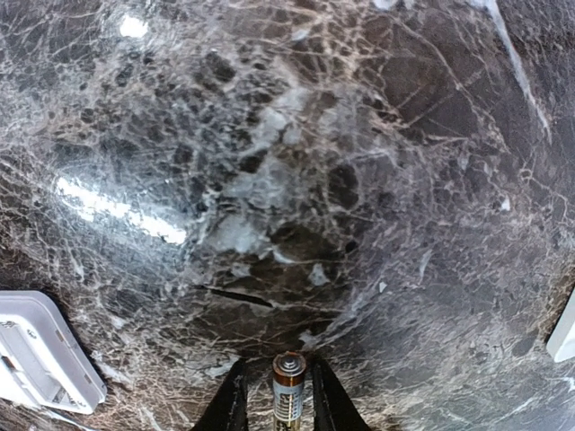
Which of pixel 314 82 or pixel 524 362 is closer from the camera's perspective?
pixel 314 82

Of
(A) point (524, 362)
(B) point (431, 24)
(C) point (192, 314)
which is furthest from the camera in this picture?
(A) point (524, 362)

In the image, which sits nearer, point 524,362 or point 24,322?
point 24,322

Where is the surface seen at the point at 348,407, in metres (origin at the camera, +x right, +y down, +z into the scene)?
(0.017, 0.047, 0.064)

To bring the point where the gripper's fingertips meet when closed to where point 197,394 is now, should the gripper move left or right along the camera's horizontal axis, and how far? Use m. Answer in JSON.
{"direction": "left", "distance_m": 0.031}

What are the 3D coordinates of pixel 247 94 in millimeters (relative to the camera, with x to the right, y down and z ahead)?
(-7, -26, 63)

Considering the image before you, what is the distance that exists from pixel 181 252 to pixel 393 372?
0.085m

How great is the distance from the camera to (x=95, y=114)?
0.207 ft

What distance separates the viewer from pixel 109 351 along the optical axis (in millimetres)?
92

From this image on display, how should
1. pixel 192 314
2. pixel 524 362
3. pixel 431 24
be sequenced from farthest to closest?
pixel 524 362 > pixel 192 314 > pixel 431 24

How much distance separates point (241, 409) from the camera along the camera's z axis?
0.071 metres

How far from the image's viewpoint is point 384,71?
6.2cm

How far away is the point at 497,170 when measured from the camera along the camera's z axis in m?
0.070

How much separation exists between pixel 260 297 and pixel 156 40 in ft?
0.230

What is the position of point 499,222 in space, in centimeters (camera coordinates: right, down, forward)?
(6.6, 0.2, 7.6)

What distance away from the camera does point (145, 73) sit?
6.0 cm

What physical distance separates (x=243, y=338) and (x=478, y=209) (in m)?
0.079

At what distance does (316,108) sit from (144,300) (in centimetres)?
7.1

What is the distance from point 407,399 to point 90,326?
0.413ft

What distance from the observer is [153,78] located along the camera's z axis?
61 millimetres

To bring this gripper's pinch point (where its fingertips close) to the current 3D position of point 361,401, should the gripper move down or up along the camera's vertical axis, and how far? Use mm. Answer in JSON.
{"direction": "down", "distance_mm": 22}

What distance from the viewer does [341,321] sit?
0.087 meters

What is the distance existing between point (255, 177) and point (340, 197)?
0.068 feet

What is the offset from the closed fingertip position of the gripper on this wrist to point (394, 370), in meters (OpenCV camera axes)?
(0.042, 0.004, 0.004)

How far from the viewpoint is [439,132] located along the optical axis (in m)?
0.067

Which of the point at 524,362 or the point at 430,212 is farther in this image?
the point at 524,362

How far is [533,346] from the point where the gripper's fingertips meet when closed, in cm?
11.9
